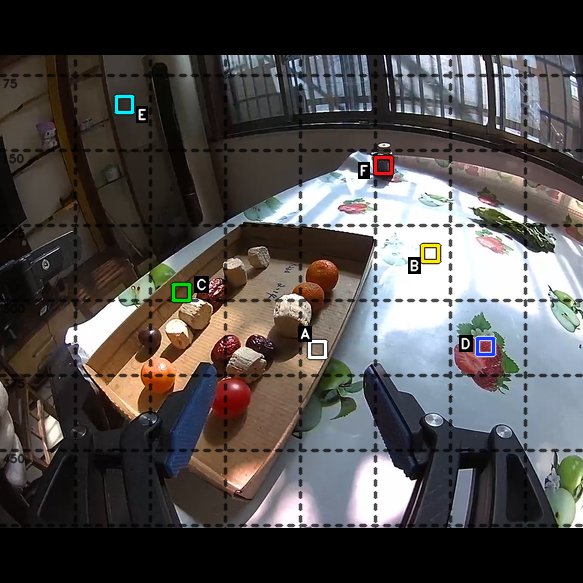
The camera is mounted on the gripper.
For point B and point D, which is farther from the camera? Point B is deeper.
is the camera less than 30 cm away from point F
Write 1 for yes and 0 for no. 0
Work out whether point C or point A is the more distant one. I'd go with point C.
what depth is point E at About 120.7 cm.
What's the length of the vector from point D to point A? approx 16.8 cm
